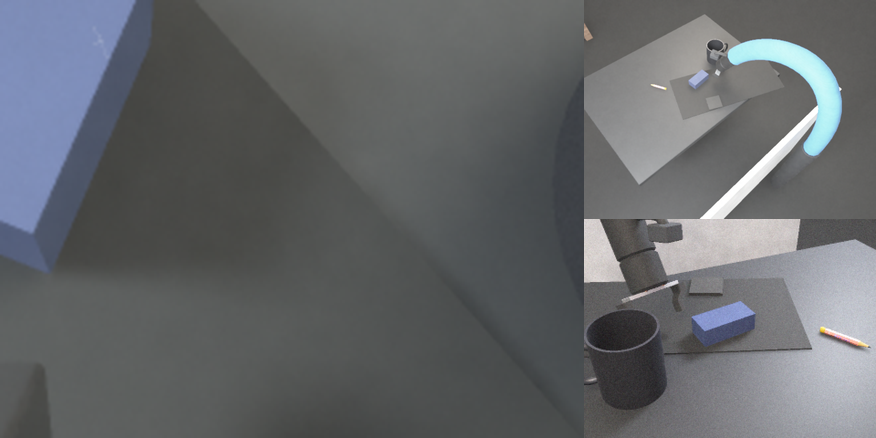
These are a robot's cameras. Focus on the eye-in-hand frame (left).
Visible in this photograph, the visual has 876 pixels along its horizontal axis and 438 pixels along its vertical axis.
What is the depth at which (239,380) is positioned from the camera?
15.4cm

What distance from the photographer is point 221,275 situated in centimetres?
15.8

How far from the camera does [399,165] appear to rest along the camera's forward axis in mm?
172

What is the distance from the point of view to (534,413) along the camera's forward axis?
163 mm

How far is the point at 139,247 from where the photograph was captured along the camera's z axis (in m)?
0.157

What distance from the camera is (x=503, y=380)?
0.535ft

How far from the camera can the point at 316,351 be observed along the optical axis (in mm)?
158

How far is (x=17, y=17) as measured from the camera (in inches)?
5.09
